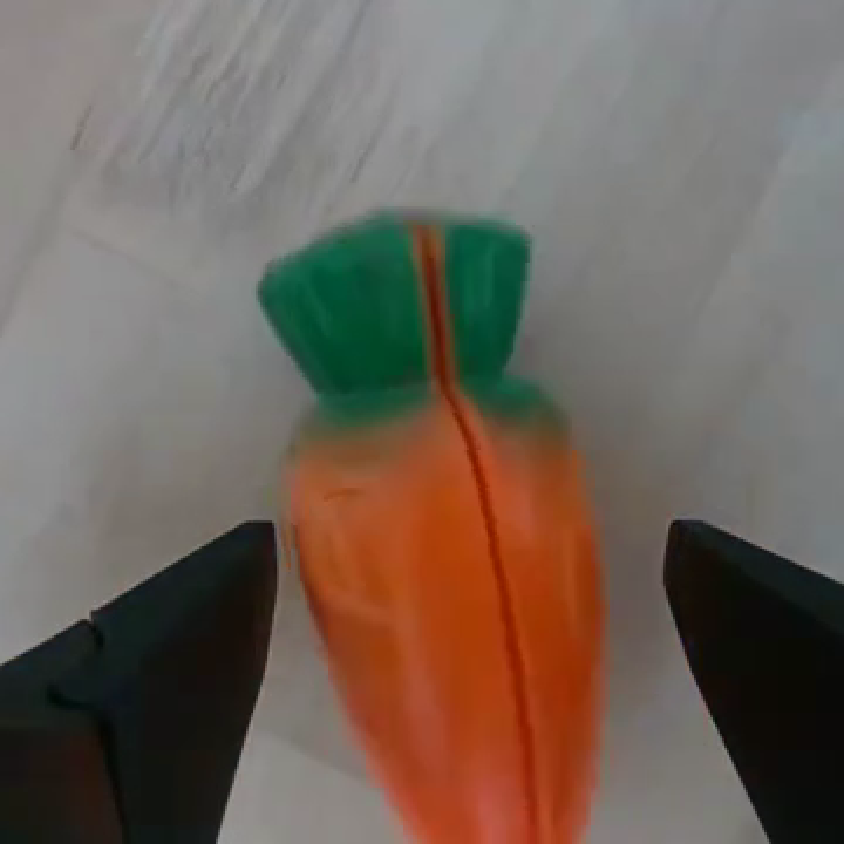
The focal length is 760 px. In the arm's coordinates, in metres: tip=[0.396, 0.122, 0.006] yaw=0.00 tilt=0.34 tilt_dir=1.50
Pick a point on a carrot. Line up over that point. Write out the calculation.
Carrot: pixel (451, 596)
Where the gripper would land: (480, 561)
Offset right in the picture ≈ -0.006 m
Offset up in the picture ≈ -0.001 m
Picture right, in the arm's axes = (cos(yaw), sin(yaw)) = (cos(0.00), sin(0.00)) = (1.000, 0.000)
Picture up, in the arm's axes = (-sin(yaw), cos(yaw)) = (0.000, 1.000)
Move = offset right · picture right + offset up · picture up = -0.006 · (1.000, 0.000) + (-0.001) · (0.000, 1.000) = (-0.006, -0.001) m
Target = tip + move = (0.396, 0.122) + (-0.006, -0.001) = (0.390, 0.121) m
Length of the move = √((-0.006)² + (-0.001)²) = 0.006 m
Lined up before the move (within 0.02 m)? 0.006 < 0.02, so yes
